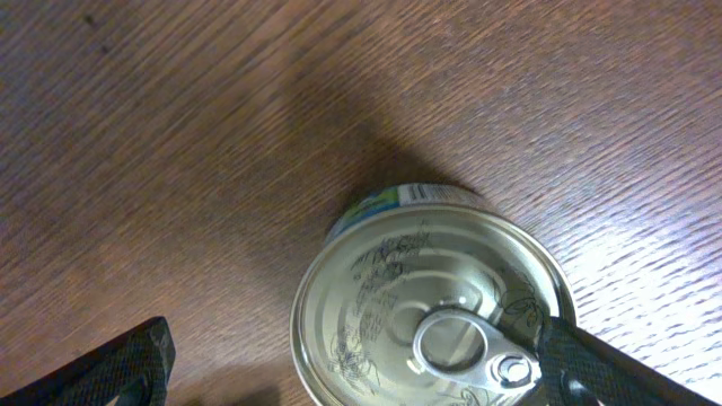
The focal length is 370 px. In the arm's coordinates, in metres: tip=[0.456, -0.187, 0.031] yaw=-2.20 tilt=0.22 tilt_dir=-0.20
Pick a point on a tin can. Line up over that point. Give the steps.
Tin can: at (434, 288)
Spot straight below the gripper: (358, 326)
Offset right in the picture ≈ 0.019 m
Offset up in the picture ≈ 0.013 m
Picture right, in the arm's axes = (cos(yaw), sin(yaw)) = (cos(-2.20), sin(-2.20)) = (-0.589, -0.808)
Picture up, in the arm's axes = (-sin(yaw), cos(yaw)) = (0.808, -0.589)
Move = offset right · picture right + offset up · picture up = 0.019 · (-0.589, -0.808) + 0.013 · (0.808, -0.589) = (-0.001, -0.023) m
New position = tip + move = (0.456, -0.187) + (-0.001, -0.023) = (0.455, -0.210) m
Distance to move = √((-0.001)² + (-0.023)²) = 0.023 m
Lined up before moving (within 0.02 m)? 0.023 ≥ 0.02, so no
